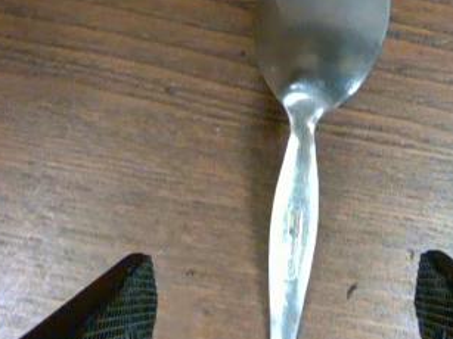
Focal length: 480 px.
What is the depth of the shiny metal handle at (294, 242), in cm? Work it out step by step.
Physical size: about 1.1 cm
Endpoints: (270, 240), (313, 244)
Size in the image = sqrt((313 - 270)^2 + (244 - 240)^2) = 43 px
Distance = focal length * physical size / size in the image = 480 * 1.1 / 43 = 12.3 cm
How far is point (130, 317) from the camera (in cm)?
8.2
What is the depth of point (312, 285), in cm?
13.6
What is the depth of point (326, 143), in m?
0.122
